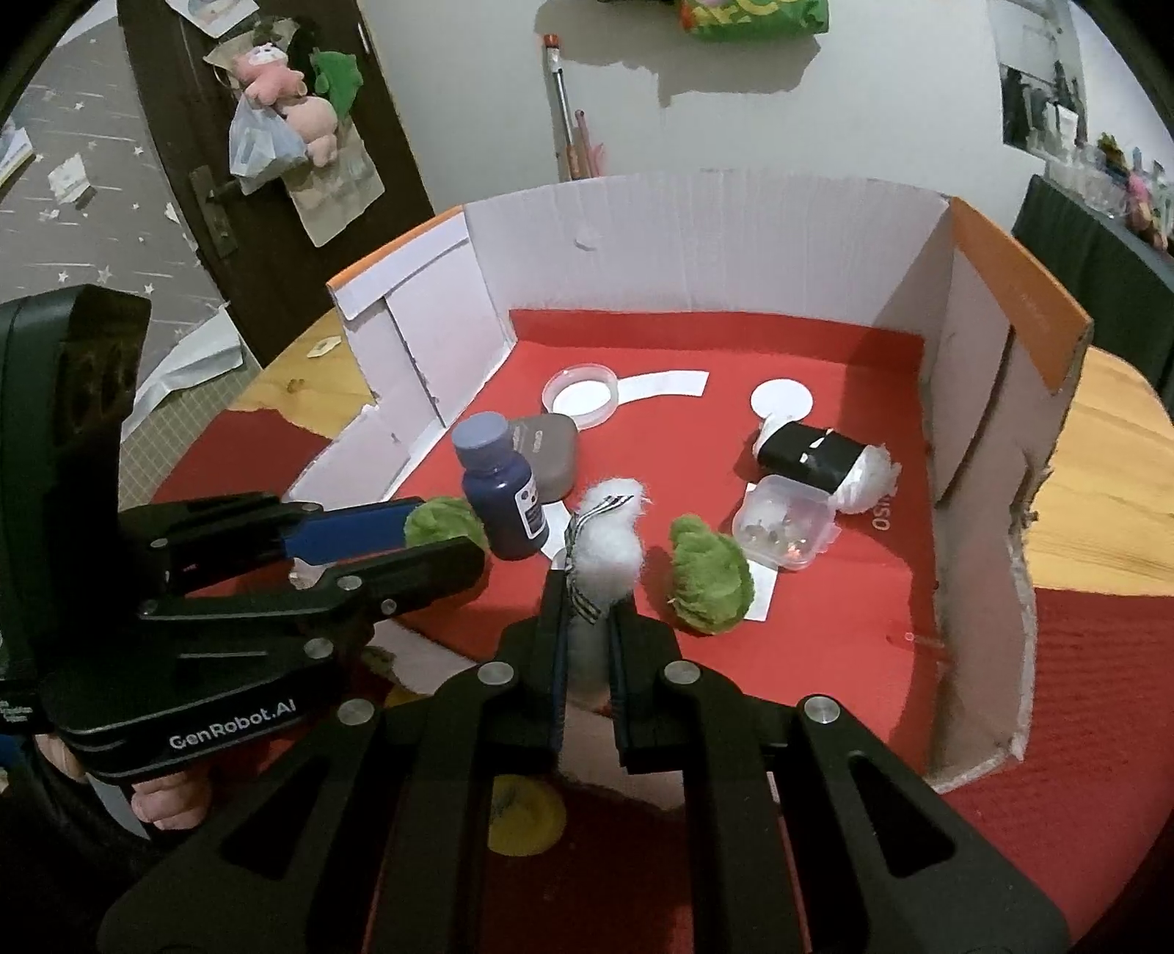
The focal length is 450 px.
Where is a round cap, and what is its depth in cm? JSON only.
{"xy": [483, 439], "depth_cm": 15.3}
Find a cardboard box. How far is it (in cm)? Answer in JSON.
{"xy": [899, 299], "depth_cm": 17.3}
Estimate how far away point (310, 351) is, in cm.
46.0
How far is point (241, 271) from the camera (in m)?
0.811
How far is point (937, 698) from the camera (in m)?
0.094
